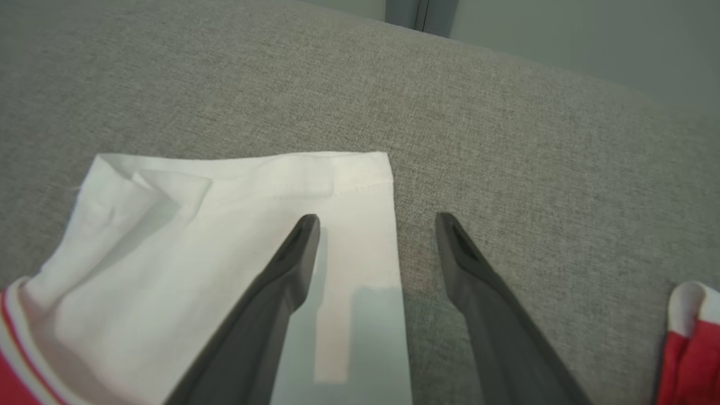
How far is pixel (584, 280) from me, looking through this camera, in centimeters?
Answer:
Approximately 10.6 cm.
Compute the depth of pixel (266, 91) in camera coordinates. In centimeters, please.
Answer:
Approximately 13.4 cm.
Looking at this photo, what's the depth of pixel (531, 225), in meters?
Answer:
Approximately 0.113 m.
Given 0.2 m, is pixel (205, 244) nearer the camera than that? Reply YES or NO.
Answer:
YES.
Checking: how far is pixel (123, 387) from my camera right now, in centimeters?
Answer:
Approximately 8.6 cm.
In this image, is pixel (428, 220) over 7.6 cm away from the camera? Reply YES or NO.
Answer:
YES.
